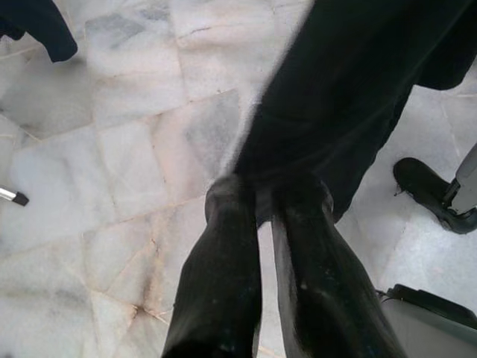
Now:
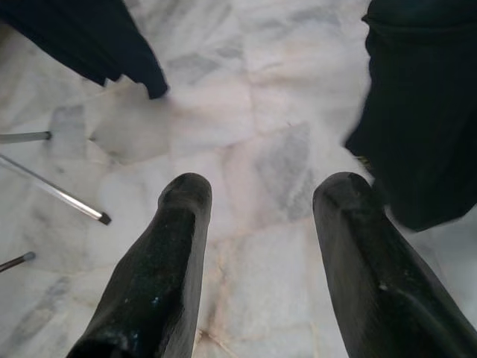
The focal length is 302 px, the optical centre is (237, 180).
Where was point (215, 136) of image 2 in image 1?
[142, 104]
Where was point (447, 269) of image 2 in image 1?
[364, 224]
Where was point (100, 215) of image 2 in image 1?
[14, 195]
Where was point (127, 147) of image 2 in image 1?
[43, 118]
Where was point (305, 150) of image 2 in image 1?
[235, 117]
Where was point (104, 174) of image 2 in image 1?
[17, 149]
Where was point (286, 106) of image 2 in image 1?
[216, 72]
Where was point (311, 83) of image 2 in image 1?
[241, 49]
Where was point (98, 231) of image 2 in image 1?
[12, 214]
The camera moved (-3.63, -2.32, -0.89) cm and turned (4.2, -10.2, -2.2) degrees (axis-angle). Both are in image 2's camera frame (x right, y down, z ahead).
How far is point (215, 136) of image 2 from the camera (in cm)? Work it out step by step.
In image 1: (142, 104)
Lens distortion: small
With the camera's turn undone = (142, 104) rotated by (-4.2, 10.2, 2.2) degrees = (202, 127)
Parallax in x = 202 − 215 = -13 px
Pixels from centre = 202 − 237 = -35 px
Depth = (focal length × move right − pixels from centre × move ahead) ÷ parallax = (302 × (-3.63) − (-35) × (-0.89)) ÷ (-13) = (-1096.26 − 31.15) ÷ (-13) = -1127.41 ÷ (-13) = 86.7 cm
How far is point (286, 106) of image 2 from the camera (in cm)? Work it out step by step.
In image 1: (216, 72)
Lens distortion: small
With the camera's turn undone = (216, 72) rotated by (-4.2, 10.2, 2.2) degrees = (273, 96)
Parallax in x = 273 − 286 = -13 px
Pixels from centre = 273 − 237 = 36 px
Depth = (focal length × move right − pixels from centre × move ahead) ÷ parallax = (302 × (-3.63) − 36 × (-0.89)) ÷ (-13) = (-1096.26 − (-32.04)) ÷ (-13) = -1064.22 ÷ (-13) = 81.9 cm
